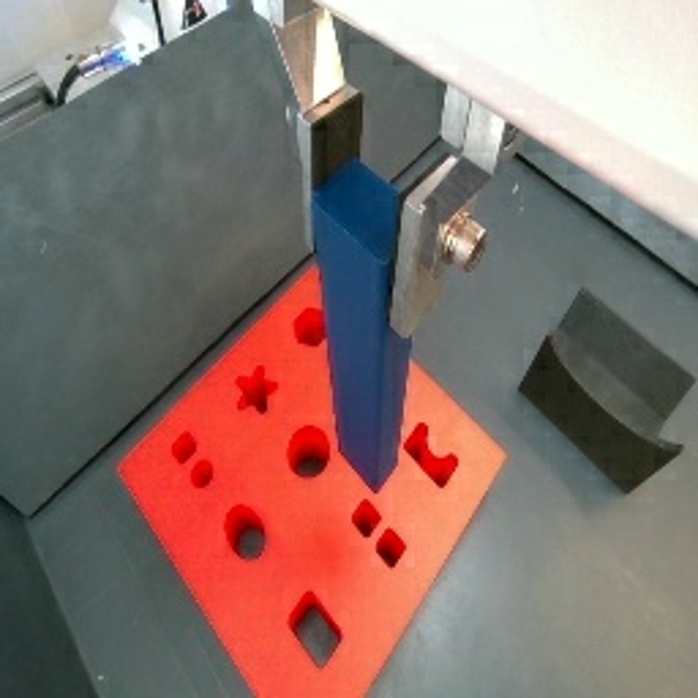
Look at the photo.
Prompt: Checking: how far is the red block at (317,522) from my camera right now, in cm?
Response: 33.2 cm

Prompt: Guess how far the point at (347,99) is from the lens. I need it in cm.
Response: 14.0 cm

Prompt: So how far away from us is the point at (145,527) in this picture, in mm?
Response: 379 mm

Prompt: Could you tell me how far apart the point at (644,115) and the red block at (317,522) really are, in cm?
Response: 30.5 cm

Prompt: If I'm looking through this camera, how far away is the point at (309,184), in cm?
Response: 14.4 cm

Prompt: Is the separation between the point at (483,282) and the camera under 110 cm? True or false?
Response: True

